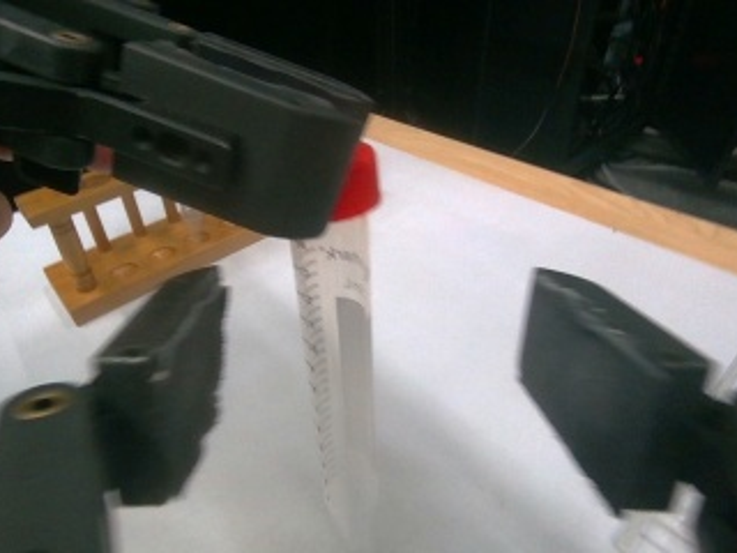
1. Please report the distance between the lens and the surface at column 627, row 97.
approx. 178.1 cm
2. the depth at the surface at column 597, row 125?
approx. 172.5 cm
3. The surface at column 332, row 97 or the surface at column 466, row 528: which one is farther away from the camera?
the surface at column 466, row 528
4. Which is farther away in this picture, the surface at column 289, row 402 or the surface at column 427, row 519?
the surface at column 289, row 402
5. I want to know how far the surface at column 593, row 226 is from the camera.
approx. 40.2 cm
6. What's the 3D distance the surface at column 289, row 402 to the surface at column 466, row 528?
approx. 10.8 cm
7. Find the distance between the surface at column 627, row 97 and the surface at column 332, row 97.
approx. 200.2 cm
